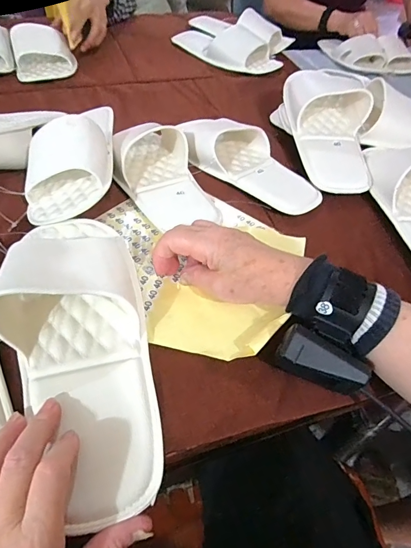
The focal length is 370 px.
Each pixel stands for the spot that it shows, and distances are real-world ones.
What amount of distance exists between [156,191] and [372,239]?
0.26 m

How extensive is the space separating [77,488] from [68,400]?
5.8 cm

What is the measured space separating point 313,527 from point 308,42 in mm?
1301

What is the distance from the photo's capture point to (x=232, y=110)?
61.0cm

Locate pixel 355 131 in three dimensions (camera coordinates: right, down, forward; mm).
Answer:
(217, -206, 539)

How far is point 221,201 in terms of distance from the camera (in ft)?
1.50

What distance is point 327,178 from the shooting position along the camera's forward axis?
1.577 feet

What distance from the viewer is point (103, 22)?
2.286 ft

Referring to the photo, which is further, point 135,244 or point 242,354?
point 135,244

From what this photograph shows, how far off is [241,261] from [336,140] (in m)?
0.31

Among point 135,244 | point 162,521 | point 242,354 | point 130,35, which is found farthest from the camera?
point 130,35

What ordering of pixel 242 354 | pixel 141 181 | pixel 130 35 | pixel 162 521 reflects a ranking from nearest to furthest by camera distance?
1. pixel 242 354
2. pixel 141 181
3. pixel 162 521
4. pixel 130 35

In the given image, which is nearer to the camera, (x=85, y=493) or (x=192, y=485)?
(x=85, y=493)

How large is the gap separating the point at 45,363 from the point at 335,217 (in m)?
0.35

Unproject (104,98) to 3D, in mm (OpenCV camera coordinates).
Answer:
(-164, -287, 611)

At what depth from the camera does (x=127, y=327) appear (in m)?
0.32

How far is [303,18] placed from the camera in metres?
1.18

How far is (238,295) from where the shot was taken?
0.32 meters

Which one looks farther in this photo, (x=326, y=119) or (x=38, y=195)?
(x=326, y=119)

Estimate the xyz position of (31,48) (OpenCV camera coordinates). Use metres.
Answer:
(-0.299, -0.387, 0.643)

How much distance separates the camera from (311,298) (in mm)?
302

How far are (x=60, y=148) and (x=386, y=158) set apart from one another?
16.06 inches

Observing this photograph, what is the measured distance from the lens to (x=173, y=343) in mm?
317
